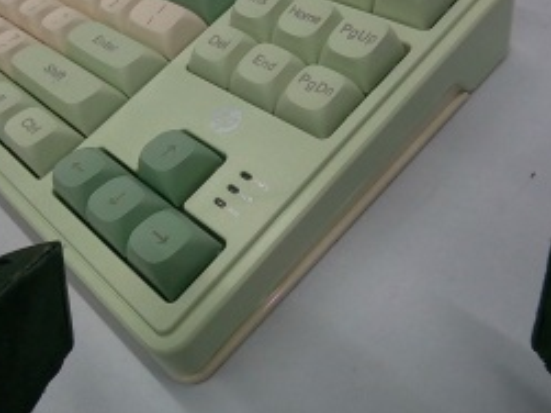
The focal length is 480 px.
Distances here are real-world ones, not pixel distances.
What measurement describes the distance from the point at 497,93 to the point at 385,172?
0.051m

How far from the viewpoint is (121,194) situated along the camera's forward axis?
0.398 ft

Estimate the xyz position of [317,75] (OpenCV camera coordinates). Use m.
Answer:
(0.011, -0.035, 0.129)

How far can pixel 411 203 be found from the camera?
0.141 m

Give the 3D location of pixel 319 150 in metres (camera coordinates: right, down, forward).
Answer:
(0.011, -0.014, 0.124)

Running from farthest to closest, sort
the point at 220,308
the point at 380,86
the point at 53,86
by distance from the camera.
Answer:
the point at 53,86
the point at 380,86
the point at 220,308

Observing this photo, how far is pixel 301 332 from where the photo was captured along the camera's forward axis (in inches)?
4.86

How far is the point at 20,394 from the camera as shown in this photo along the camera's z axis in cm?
7.2

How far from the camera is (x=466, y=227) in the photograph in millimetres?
133

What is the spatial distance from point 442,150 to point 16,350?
4.98 inches

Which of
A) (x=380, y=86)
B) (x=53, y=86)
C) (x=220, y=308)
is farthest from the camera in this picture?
(x=53, y=86)

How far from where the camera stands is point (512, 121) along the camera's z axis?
0.497ft

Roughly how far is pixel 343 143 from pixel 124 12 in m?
0.099

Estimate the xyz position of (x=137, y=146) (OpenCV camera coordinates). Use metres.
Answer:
(-0.041, -0.018, 0.139)

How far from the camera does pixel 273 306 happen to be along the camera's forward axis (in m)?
0.127

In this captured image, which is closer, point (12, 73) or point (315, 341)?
point (315, 341)

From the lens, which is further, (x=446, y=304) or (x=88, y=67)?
(x=88, y=67)

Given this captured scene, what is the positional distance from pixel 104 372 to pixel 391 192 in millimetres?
96

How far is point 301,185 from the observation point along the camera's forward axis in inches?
4.73

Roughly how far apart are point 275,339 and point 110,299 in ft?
0.141

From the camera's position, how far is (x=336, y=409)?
0.365 ft

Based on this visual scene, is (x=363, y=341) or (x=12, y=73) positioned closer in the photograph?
(x=363, y=341)
